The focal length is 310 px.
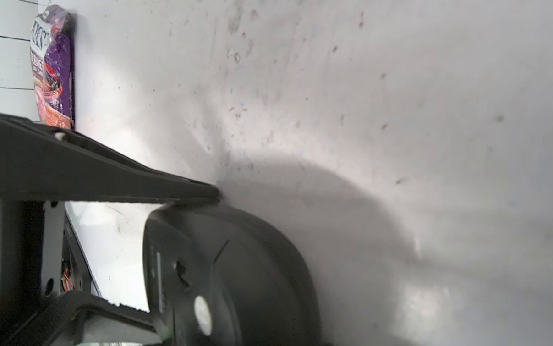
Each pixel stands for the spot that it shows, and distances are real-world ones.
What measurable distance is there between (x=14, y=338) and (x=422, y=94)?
15.2 cm

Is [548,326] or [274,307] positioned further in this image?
[274,307]

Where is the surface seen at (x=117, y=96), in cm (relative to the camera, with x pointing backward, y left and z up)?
(-22.1, 11.9, 5.3)

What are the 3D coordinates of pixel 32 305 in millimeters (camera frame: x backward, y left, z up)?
(-116, 102, -52)

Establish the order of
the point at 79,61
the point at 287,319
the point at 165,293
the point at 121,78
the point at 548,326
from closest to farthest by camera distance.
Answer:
the point at 548,326
the point at 287,319
the point at 165,293
the point at 121,78
the point at 79,61

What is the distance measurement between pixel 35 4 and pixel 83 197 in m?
0.618

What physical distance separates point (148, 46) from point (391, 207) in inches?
6.34

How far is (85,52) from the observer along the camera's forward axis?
0.914 feet

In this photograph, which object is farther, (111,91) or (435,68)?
(111,91)

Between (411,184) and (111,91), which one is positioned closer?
(411,184)

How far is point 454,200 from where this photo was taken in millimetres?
68

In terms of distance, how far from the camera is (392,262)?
3.10 inches

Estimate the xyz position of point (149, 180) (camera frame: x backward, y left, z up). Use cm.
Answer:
(-10.6, 4.6, -0.3)

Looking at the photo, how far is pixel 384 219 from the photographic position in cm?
8.0

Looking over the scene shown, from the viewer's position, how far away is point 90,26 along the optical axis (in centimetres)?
26.0

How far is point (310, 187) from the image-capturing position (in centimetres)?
9.6

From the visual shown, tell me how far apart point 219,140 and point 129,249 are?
151 mm

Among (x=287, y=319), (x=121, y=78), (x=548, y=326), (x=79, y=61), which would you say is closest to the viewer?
(x=548, y=326)

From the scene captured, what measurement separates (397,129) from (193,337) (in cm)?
8.4

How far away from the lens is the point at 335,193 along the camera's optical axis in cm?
8.9

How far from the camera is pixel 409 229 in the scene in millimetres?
75

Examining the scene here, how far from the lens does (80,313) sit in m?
0.126
